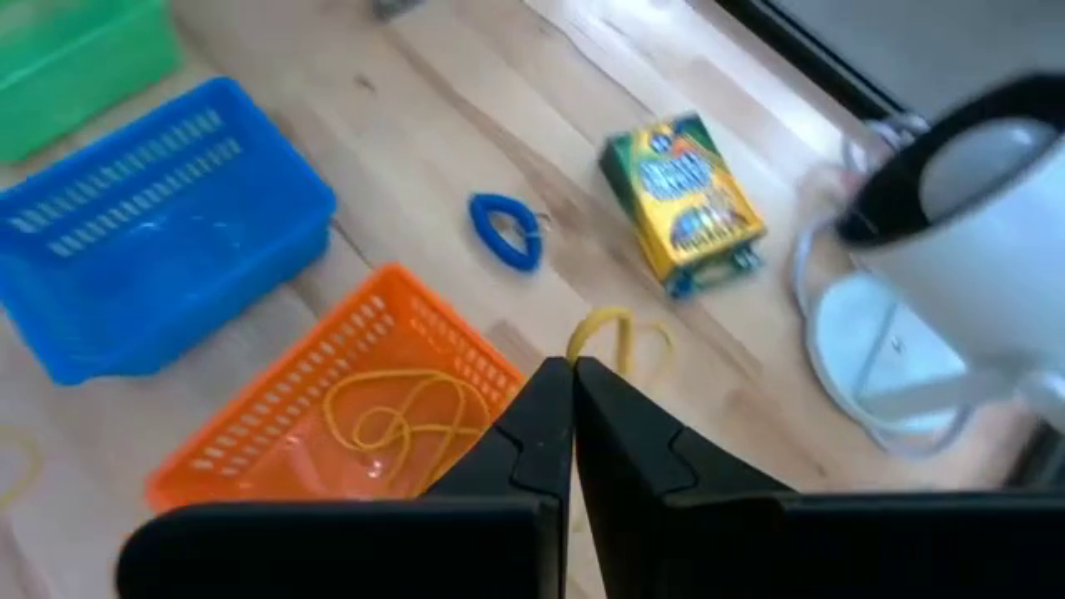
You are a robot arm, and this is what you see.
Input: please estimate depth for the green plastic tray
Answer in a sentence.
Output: In camera coordinates, the green plastic tray has a depth of 31.7 cm.
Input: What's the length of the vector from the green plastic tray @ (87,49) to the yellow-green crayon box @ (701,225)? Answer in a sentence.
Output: The Euclidean distance from the green plastic tray @ (87,49) to the yellow-green crayon box @ (701,225) measures 38.5 cm.
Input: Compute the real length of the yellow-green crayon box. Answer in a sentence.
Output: The object referred to as the yellow-green crayon box is roughly 11.5 cm long.
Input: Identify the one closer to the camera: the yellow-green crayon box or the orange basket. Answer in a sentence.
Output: Of the yellow-green crayon box and the orange basket, the one in front from the camera's view is the orange basket.
